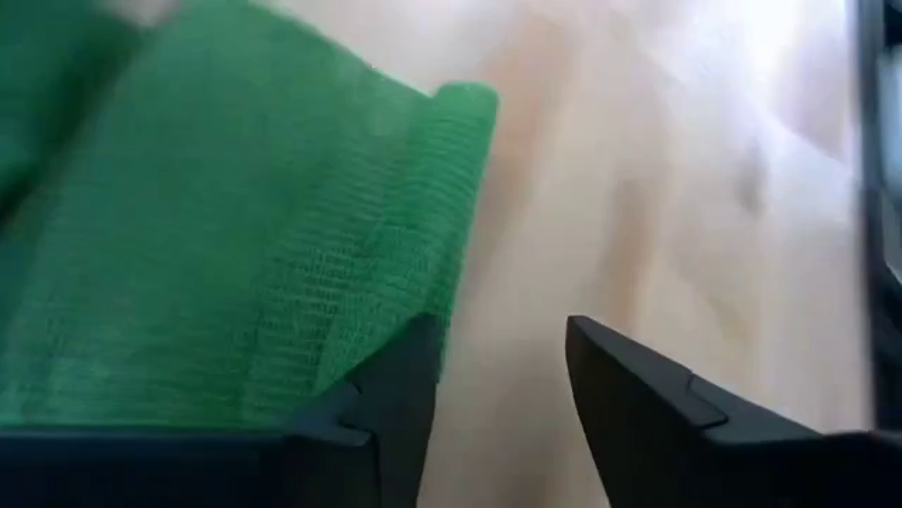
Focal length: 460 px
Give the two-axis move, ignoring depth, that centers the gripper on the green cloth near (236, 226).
Adjust 5.6 cm left and 2.9 cm up.
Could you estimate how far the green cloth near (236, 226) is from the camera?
About 9.6 cm.
